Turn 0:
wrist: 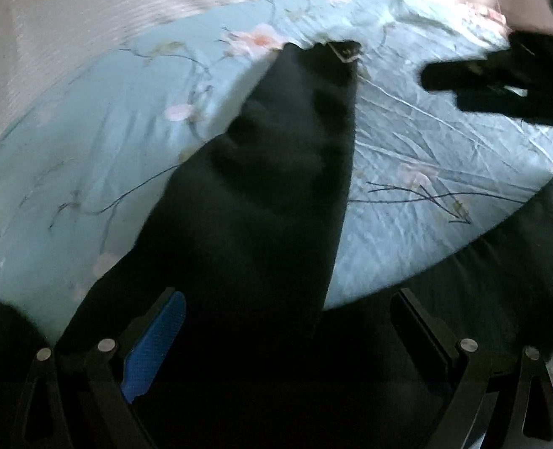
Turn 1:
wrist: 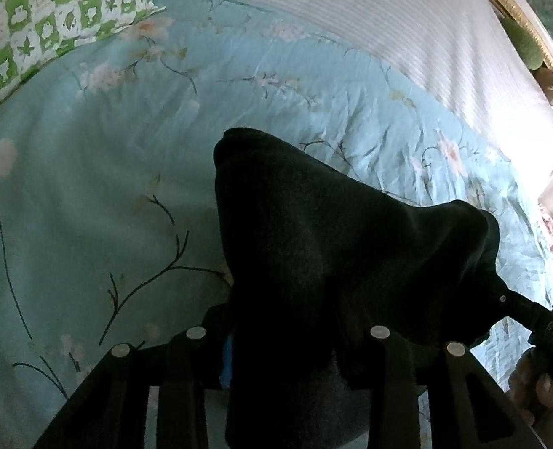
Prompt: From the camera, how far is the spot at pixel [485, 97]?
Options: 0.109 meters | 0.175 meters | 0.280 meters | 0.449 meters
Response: 0.449 meters

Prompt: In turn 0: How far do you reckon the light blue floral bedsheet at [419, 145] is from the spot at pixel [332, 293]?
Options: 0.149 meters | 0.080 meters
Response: 0.149 meters

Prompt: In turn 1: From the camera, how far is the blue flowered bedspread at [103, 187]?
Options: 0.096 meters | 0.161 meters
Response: 0.161 meters

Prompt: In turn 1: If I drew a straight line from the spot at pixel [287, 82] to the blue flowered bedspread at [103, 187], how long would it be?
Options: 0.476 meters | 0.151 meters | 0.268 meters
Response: 0.268 meters

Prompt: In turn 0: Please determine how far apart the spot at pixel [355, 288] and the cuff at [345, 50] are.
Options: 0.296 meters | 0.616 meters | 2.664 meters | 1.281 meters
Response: 0.296 meters

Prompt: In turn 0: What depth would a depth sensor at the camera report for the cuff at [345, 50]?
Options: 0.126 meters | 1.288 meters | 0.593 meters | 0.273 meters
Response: 0.273 meters

